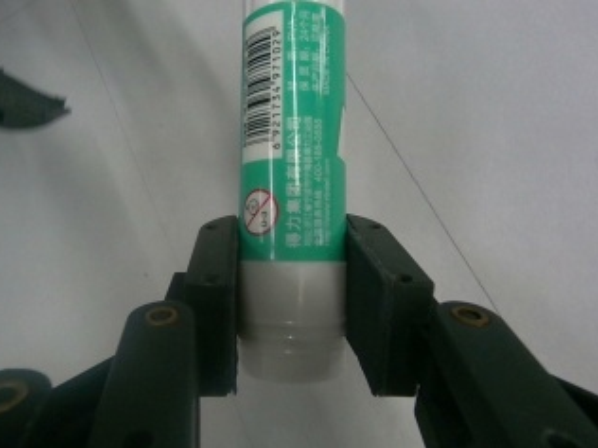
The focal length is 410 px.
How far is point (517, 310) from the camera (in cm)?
13.0
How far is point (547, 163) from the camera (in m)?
0.137
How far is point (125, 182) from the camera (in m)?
0.171
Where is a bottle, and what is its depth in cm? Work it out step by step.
Location: (294, 44)
Endpoints: (241, 190), (343, 190)
Size in pixels = 343 − 241 = 102 px
True size ≈ 1.9 cm
Depth = focal length × true size ÷ size in pixels = 410 × 1.9 ÷ 102 = 7.6 cm
